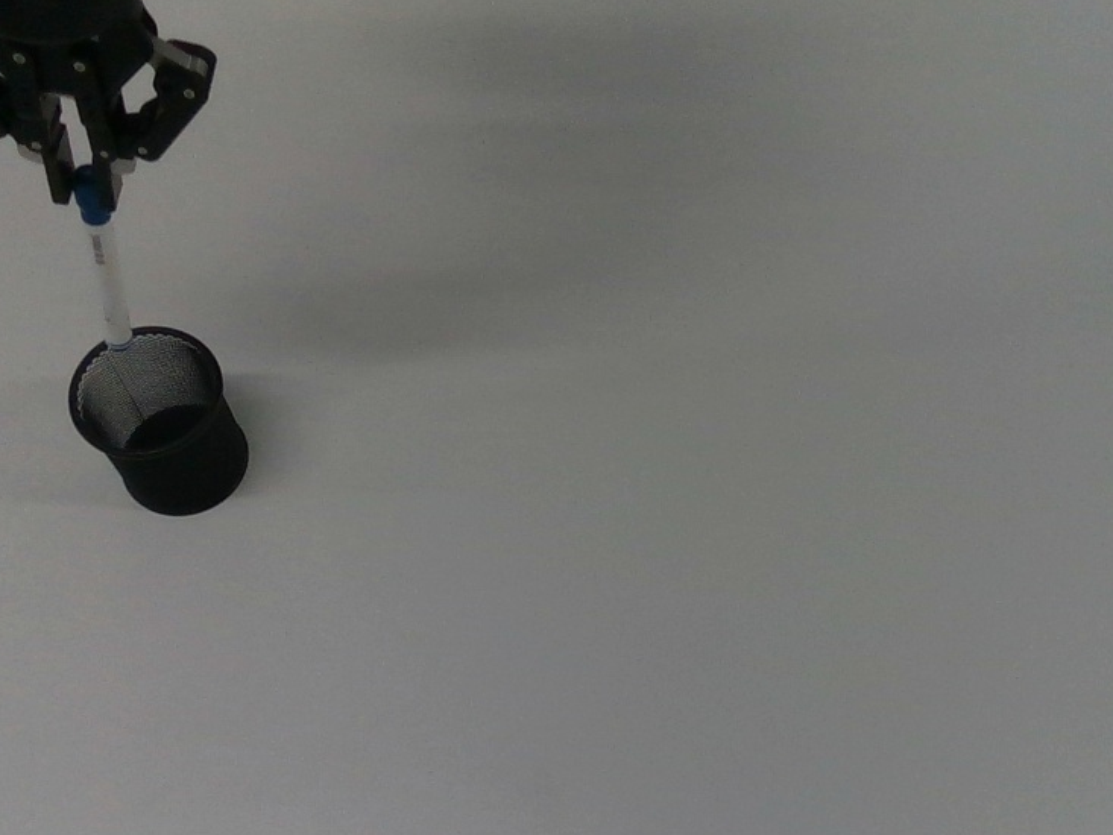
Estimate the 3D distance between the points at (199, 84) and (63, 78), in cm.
6.0
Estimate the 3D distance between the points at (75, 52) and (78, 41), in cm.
3.2
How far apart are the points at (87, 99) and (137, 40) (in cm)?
4.1
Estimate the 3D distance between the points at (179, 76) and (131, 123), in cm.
4.7
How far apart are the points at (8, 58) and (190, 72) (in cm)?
7.5
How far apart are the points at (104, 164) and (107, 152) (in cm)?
1.1
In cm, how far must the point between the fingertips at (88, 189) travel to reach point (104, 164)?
3.7
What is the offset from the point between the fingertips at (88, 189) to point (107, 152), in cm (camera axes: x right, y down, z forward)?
2.4, -0.9, -4.0
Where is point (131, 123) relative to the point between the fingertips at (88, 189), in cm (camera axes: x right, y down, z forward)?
3.6, -2.2, -4.1
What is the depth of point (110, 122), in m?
0.622
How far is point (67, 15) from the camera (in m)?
0.544
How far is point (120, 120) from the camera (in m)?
0.641
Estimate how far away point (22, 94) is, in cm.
60.3
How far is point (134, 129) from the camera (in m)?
0.637
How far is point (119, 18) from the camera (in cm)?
56.5
